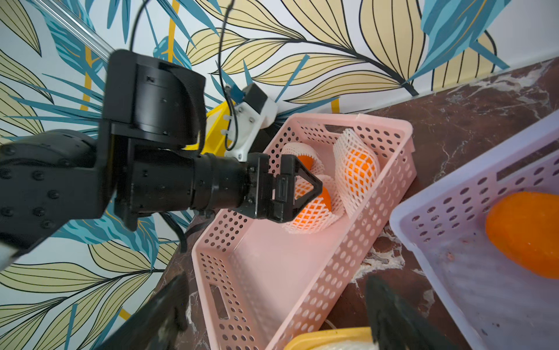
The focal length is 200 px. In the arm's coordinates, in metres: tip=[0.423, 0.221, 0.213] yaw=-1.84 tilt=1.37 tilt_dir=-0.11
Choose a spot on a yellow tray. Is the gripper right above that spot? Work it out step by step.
Yellow tray: pixel (313, 339)
Where the gripper would land: (368, 338)
Offset right in the picture ≈ -0.054 m
Offset up in the picture ≈ 0.006 m
Picture right, in the arm's axes = (cos(yaw), sin(yaw)) = (cos(-1.84), sin(-1.84)) = (-0.266, -0.964)
Picture up, in the arm's axes = (-sin(yaw), cos(yaw)) = (0.964, -0.266)
Move = offset right · picture right + offset up · picture up = -0.054 · (-0.266, -0.964) + 0.006 · (0.964, -0.266) = (0.020, 0.050) m
Goal = tip + move = (0.423, 0.221) + (0.020, 0.050) = (0.443, 0.271) m
Distance to move = √(0.020² + 0.050²) = 0.054 m
Lined up (within 0.02 m)? 0.054 ≥ 0.02, so no
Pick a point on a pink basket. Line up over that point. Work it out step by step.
Pink basket: pixel (272, 278)
Where the gripper would land: (368, 338)
Offset right in the picture ≈ -0.153 m
Offset up in the picture ≈ 0.102 m
Picture right, in the arm's axes = (cos(yaw), sin(yaw)) = (cos(-1.84), sin(-1.84)) = (-0.266, -0.964)
Picture up, in the arm's axes = (-sin(yaw), cos(yaw)) = (0.964, -0.266)
Move = offset right · picture right + offset up · picture up = -0.153 · (-0.266, -0.964) + 0.102 · (0.964, -0.266) = (0.139, 0.120) m
Goal = tip + move = (0.423, 0.221) + (0.139, 0.120) = (0.562, 0.341) m
Distance to move = √(0.139² + 0.120²) = 0.184 m
Lined up before moving (within 0.02 m)? 0.184 ≥ 0.02, so no
